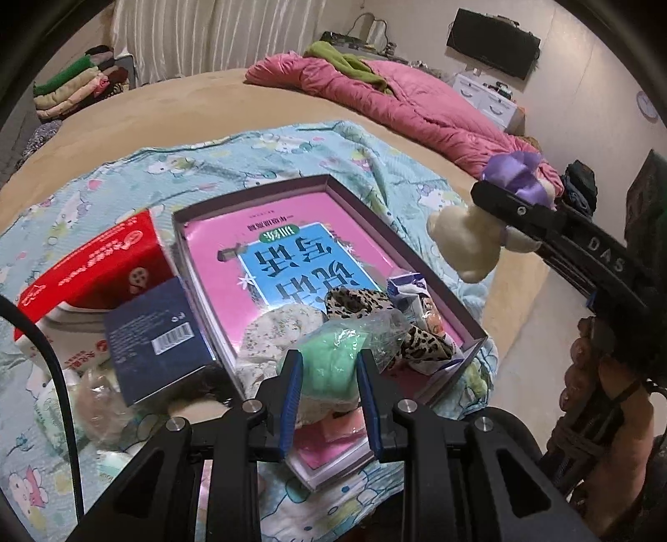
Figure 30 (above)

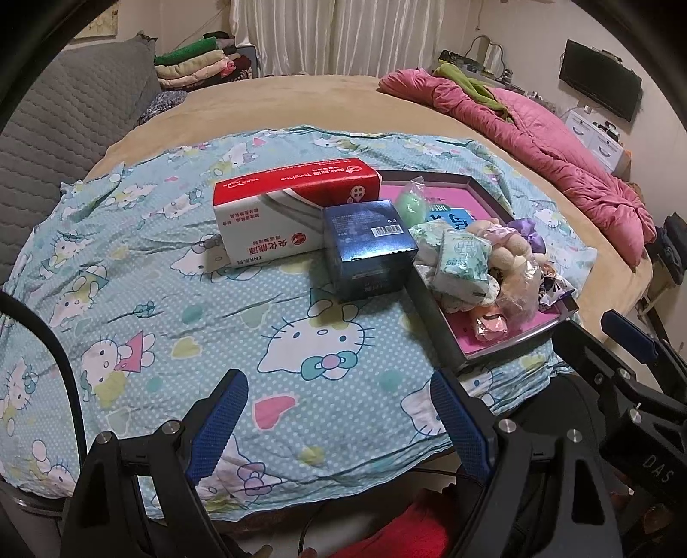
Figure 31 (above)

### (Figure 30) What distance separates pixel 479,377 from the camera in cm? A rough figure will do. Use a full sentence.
The camera is separated from pixel 479,377 by 23 cm.

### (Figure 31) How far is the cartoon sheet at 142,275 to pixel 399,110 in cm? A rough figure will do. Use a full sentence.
The segment joining the cartoon sheet at 142,275 and pixel 399,110 has a length of 92 cm.

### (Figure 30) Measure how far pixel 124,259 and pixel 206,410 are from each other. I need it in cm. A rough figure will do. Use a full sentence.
As the crow flies, pixel 124,259 to pixel 206,410 is 12 cm.

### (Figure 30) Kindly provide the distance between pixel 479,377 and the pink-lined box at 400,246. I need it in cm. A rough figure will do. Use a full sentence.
The estimated distance from the pink-lined box at 400,246 to pixel 479,377 is 18 cm.

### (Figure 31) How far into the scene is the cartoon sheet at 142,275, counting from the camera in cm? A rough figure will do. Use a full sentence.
The depth of the cartoon sheet at 142,275 is 26 cm.

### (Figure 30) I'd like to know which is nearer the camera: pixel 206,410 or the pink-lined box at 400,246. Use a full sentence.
The nearer to the camera, of pixel 206,410 and the pink-lined box at 400,246, is pixel 206,410.

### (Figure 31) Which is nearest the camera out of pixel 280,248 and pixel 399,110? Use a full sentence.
Comparing pixel 280,248 and pixel 399,110, the smaller distance from the camera belongs to pixel 280,248.

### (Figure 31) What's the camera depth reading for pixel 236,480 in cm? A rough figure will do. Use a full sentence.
In camera coordinates, pixel 236,480 has a depth of 16 cm.

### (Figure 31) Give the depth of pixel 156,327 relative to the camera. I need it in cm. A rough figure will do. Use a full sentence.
Pixel 156,327 sits 22 cm from the camera.

